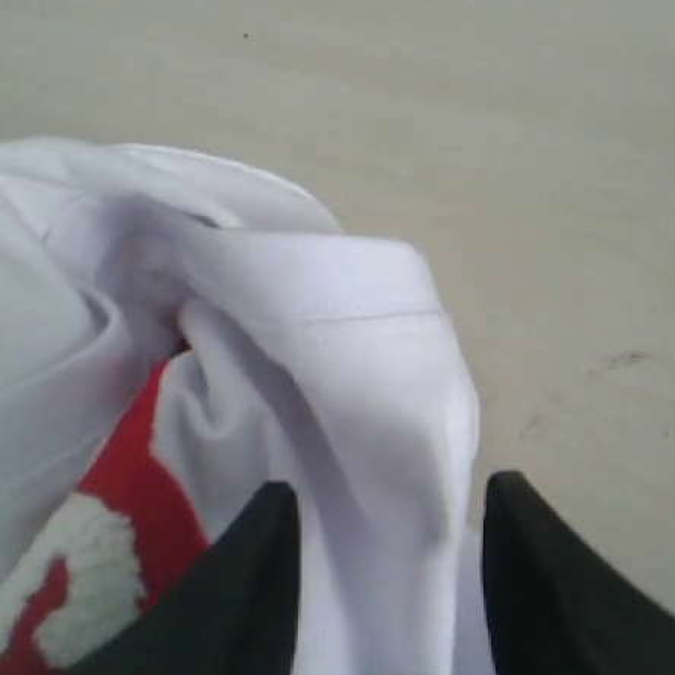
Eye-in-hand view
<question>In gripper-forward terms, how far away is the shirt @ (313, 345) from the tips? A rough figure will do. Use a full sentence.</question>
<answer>In the gripper's forward direction, the gap from the tips to the shirt @ (313, 345) measures 28mm.</answer>
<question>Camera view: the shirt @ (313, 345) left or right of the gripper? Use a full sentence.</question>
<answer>The shirt @ (313, 345) is positioned to the gripper's left.</answer>
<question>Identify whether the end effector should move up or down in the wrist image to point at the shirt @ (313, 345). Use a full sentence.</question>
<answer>To be aimed dead at the shirt @ (313, 345), I should move in my camera view up.</answer>
